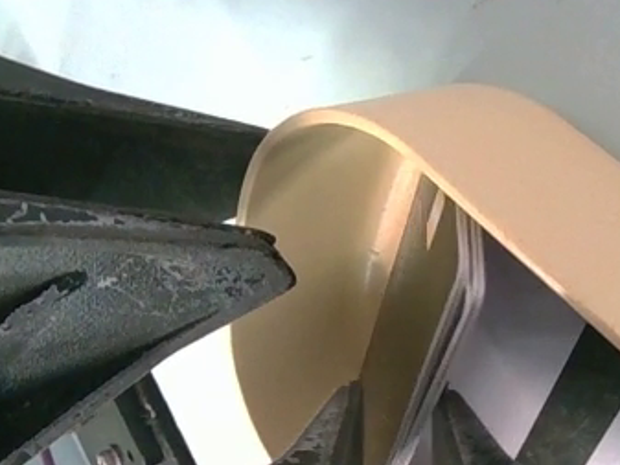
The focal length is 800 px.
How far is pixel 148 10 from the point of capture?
261 mm

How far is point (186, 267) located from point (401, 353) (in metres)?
0.051

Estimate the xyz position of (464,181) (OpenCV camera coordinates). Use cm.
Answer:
(2.3, -0.8, 11.8)

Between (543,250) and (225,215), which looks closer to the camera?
(543,250)

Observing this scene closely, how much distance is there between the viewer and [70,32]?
1.021 feet

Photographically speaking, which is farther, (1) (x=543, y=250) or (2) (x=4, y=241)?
(2) (x=4, y=241)

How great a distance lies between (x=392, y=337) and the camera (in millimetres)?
170

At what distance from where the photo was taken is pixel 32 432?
0.156 metres

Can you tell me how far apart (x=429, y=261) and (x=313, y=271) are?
3.4 cm

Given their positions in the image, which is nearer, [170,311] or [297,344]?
[170,311]

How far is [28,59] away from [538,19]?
26.1 centimetres

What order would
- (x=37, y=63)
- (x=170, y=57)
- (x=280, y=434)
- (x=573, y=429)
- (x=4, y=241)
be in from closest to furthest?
1. (x=4, y=241)
2. (x=573, y=429)
3. (x=280, y=434)
4. (x=170, y=57)
5. (x=37, y=63)

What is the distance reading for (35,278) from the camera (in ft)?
0.454

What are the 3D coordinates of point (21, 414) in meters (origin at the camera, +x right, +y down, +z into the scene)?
(-0.055, 0.036, 0.158)

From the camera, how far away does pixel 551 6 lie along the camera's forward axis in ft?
0.471

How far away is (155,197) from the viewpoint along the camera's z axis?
170 mm

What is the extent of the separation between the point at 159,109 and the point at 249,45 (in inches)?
2.64

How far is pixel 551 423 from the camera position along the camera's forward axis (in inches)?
6.50

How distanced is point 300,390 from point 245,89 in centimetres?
8.9

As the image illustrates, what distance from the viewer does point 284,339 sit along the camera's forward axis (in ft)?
0.611

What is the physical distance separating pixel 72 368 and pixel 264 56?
102 millimetres

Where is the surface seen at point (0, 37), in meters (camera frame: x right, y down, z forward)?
(-0.132, -0.083, 0.369)

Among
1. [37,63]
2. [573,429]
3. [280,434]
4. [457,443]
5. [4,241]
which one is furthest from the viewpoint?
[37,63]
